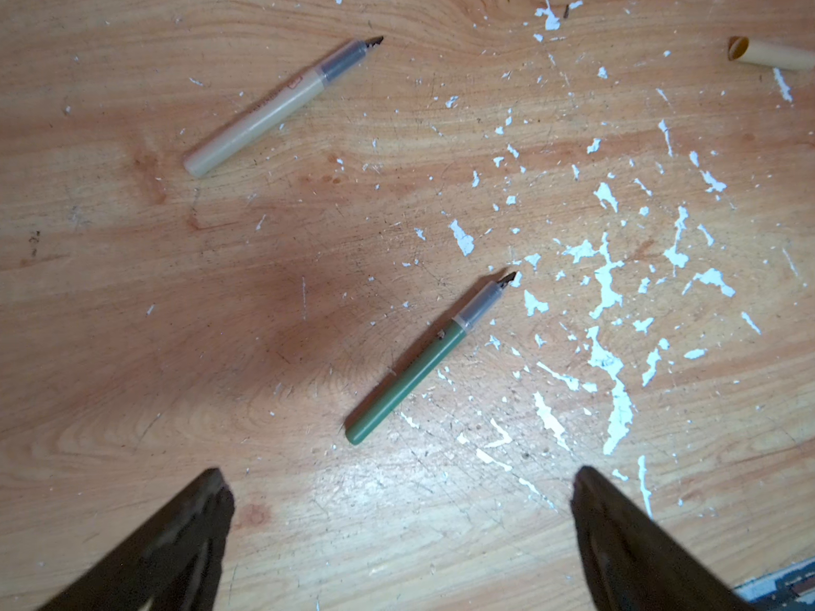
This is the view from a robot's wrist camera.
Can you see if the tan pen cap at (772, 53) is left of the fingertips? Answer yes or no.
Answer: No
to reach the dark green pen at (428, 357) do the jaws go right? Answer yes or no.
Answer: Yes
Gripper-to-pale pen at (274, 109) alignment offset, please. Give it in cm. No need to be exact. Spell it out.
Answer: Six centimetres to the left, eight centimetres up
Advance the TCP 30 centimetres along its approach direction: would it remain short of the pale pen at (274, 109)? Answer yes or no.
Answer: No
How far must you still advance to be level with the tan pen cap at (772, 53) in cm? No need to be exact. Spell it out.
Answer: Twenty-one centimetres
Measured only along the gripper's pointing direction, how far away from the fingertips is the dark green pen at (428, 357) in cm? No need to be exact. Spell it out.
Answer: Nine centimetres
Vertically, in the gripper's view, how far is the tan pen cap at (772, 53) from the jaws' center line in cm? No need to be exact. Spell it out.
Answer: Eleven centimetres up
